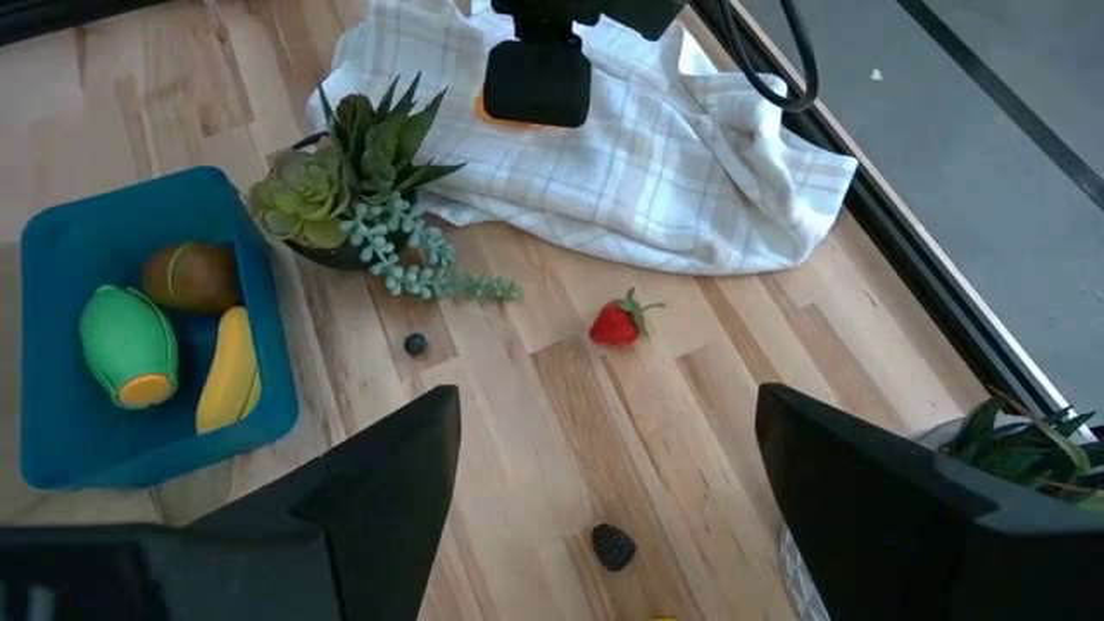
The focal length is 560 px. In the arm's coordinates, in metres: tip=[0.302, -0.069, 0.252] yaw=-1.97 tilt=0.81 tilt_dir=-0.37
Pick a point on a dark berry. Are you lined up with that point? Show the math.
Dark berry: pixel (614, 545)
Going straight down, the gripper lands at: (590, 526)
Gap right in the picture ≈ 0.015 m
Gap up in the picture ≈ -0.011 m
Picture right, in the arm's axes = (cos(yaw), sin(yaw)) = (cos(-1.97), sin(-1.97)) = (-0.389, -0.921)
Picture up, in the arm's axes = (-sin(yaw), cos(yaw)) = (0.921, -0.389)
Move = gap right × picture right + gap up × picture up = 0.015 × (-0.389, -0.921) + (-0.011) × (0.921, -0.389) = (-0.016, -0.010) m
New position = tip + move = (0.302, -0.069) + (-0.016, -0.010) = (0.286, -0.079) m
Length of the move = √((-0.016)² + (-0.010)²) = 0.019 m
Lined up (within 0.02 m)? 0.019 < 0.02, so yes
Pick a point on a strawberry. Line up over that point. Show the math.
Strawberry: pixel (618, 326)
Going straight down, the gripper lands at: (590, 526)
Gap right in the picture ≈ 0.020 m
Gap up in the picture ≈ 0.125 m
Picture right, in the arm's axes = (cos(yaw), sin(yaw)) = (cos(-1.97), sin(-1.97)) = (-0.389, -0.921)
Picture up, in the arm's axes = (-sin(yaw), cos(yaw)) = (0.921, -0.389)
Move = gap right × picture right + gap up × picture up = 0.020 × (-0.389, -0.921) + 0.125 × (0.921, -0.389) = (0.107, -0.067) m
New position = tip + move = (0.302, -0.069) + (0.107, -0.067) = (0.409, -0.136) m
Length of the move = √(0.107² + (-0.067)²) = 0.126 m
Lined up before the move (within 0.02 m)? 0.126 ≥ 0.02, so no
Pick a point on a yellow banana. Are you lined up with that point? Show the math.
Yellow banana: pixel (232, 388)
Going straight down, the gripper lands at: (590, 526)
Gap right in the picture ≈ -0.224 m
Gap up in the picture ≈ 0.076 m
Picture right, in the arm's axes = (cos(yaw), sin(yaw)) = (cos(-1.97), sin(-1.97)) = (-0.389, -0.921)
Picture up, in the arm's axes = (-sin(yaw), cos(yaw)) = (0.921, -0.389)
Move = gap right × picture right + gap up × picture up = -0.224 × (-0.389, -0.921) + 0.076 × (0.921, -0.389) = (0.157, 0.177) m
New position = tip + move = (0.302, -0.069) + (0.157, 0.177) = (0.459, 0.108) m
Length of the move = √(0.157² + 0.177²) = 0.237 m
Lined up (within 0.02 m)? 0.237 ≥ 0.02, so no
